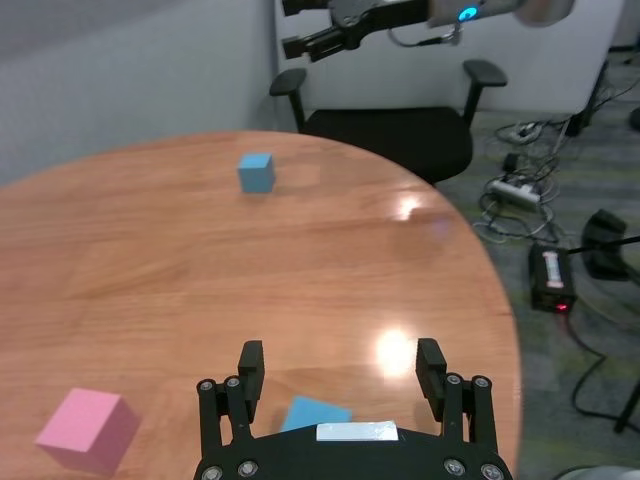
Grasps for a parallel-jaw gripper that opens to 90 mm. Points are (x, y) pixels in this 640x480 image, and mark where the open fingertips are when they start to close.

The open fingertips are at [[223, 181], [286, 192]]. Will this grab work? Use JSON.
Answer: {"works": true}

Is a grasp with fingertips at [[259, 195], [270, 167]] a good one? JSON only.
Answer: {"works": true}

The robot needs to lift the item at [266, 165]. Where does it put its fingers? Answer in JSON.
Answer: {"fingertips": [[235, 181], [282, 181]]}

